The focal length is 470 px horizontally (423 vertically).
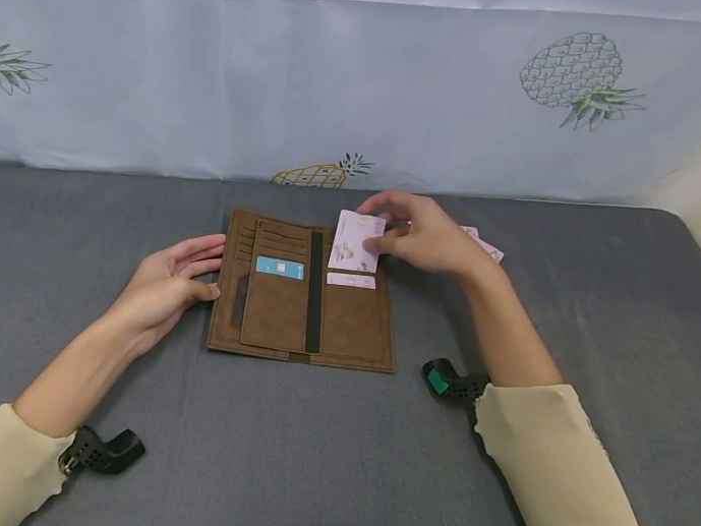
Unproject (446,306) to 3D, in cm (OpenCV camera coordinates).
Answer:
(10.1, 5.1, 55.6)

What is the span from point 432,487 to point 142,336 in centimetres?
29.5

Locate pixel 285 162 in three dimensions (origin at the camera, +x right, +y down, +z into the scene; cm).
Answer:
(-8.1, -14.1, 58.4)

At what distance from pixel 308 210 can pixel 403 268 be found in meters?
0.14

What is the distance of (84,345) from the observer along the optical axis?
0.36 meters

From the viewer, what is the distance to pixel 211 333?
0.46m

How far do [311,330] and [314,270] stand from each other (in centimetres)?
7.7

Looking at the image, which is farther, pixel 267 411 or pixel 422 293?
pixel 422 293

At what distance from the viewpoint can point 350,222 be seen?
56.2cm

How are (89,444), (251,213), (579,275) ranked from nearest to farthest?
(89,444)
(251,213)
(579,275)

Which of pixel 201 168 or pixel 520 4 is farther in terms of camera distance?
pixel 201 168

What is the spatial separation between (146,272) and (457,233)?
30.6 centimetres

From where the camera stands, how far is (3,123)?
0.47m

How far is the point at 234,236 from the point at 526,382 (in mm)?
314

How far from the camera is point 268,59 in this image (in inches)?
16.89

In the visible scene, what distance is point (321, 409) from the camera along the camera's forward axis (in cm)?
46.9

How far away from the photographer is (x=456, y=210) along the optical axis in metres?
0.67

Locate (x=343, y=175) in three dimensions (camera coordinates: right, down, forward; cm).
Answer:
(-0.9, -12.6, 60.9)

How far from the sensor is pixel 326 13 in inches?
15.55

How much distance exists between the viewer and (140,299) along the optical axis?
1.311ft

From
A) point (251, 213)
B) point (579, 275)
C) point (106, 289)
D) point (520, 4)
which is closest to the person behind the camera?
point (520, 4)

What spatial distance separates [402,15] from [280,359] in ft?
1.23

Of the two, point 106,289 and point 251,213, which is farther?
point 251,213
